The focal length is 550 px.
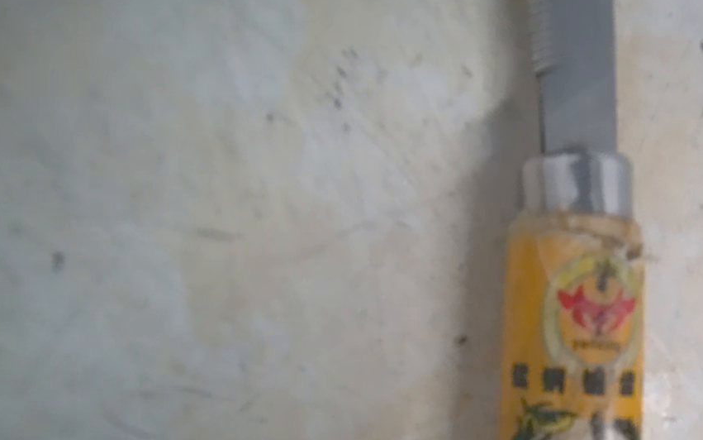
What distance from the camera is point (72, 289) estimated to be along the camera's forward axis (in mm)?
78

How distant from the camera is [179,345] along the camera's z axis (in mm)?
79

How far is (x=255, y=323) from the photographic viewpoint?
80 millimetres

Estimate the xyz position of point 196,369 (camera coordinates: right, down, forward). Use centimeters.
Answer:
(-1.9, 1.8, 7.9)

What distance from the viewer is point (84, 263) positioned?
0.079 meters

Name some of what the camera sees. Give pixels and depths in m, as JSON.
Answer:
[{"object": "labelled sickle", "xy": [568, 432], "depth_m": 0.059}]

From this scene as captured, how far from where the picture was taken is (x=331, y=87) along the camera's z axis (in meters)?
0.083

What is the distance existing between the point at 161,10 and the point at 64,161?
0.020 m

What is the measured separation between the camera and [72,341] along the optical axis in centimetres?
7.8

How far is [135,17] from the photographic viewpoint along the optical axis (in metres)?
0.081

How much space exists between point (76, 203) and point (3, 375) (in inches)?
0.78

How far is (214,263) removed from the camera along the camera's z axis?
8.0 cm

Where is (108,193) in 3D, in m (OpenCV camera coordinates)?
(-0.026, -0.001, 0.080)

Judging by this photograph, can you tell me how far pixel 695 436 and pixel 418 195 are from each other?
0.214 ft
